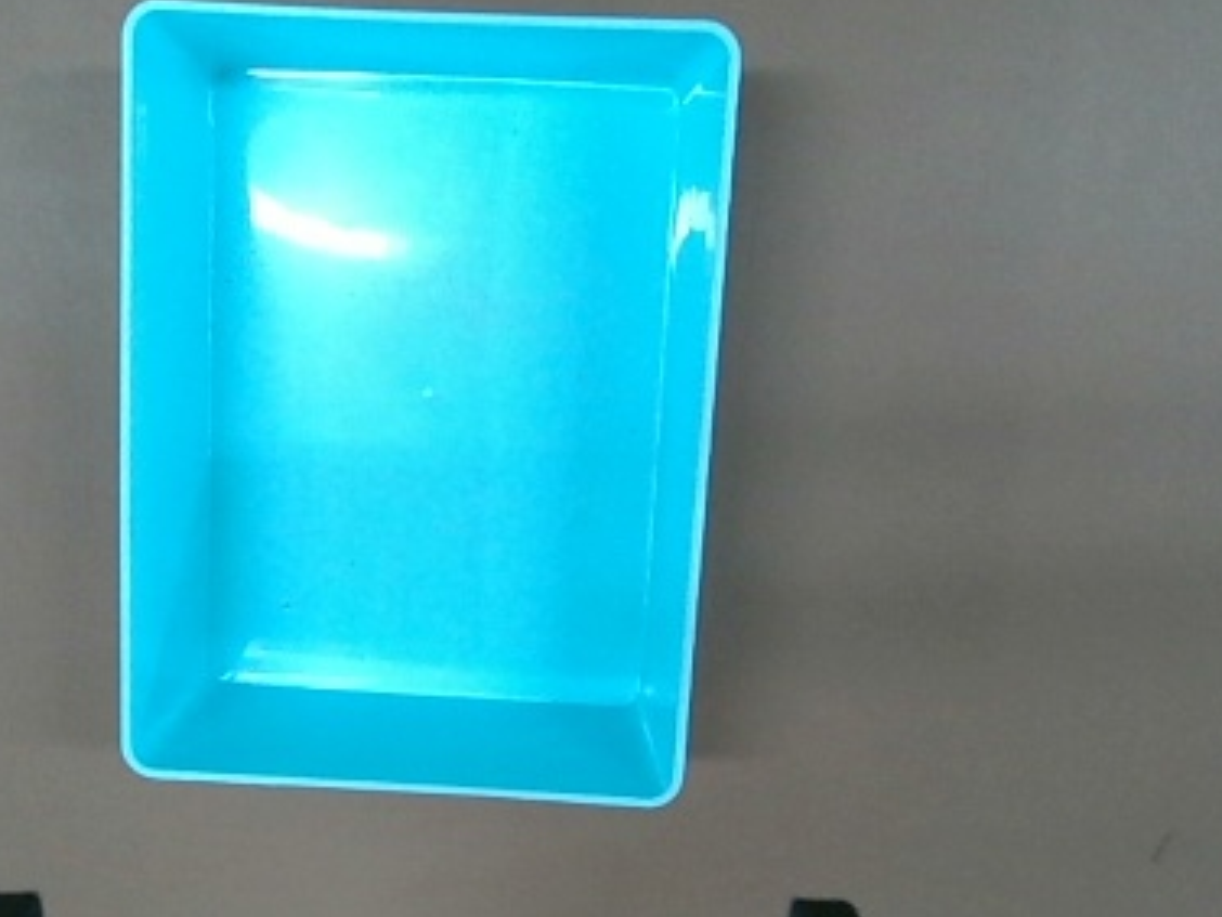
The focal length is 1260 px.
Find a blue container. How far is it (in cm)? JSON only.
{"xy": [424, 239], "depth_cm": 60.1}
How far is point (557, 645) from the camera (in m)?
0.634
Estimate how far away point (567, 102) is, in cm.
59.0
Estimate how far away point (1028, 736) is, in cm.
63.7
